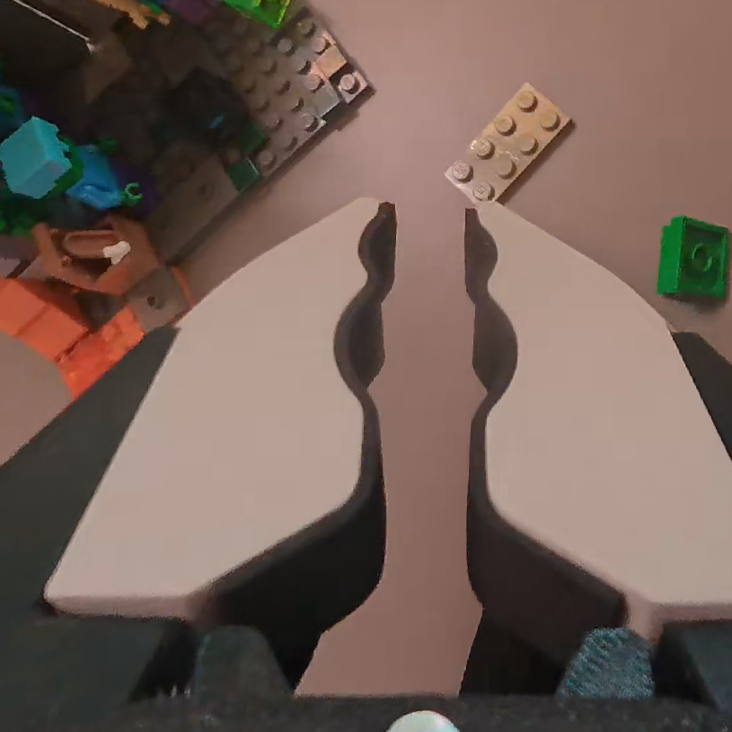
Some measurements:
Query: Point (x=10, y=387) farther than point (x=306, y=359) by? [meters]
Result: 0.163 m
Query: Point (x=215, y=207) farther than point (x=586, y=219) by? [meters]
Result: 0.041 m
Query: Point (x=590, y=144) farther than point (x=606, y=617) by? [meters]
Result: 0.103 m
Query: Along the viewing direction, how far away is the green square plate at (x=695, y=257)? [meters]
Result: 0.153 m
Query: What distance is there between point (x=215, y=207) and the green square plate at (x=695, y=257)? [meters]
Result: 0.132 m
Query: Where along the depth axis is point (x=497, y=55), counting from the camera? [meters]
Result: 0.181 m
Query: In three-dimensional space, how far apart are point (x=497, y=55) and point (x=586, y=219)? [meters]
Result: 0.052 m
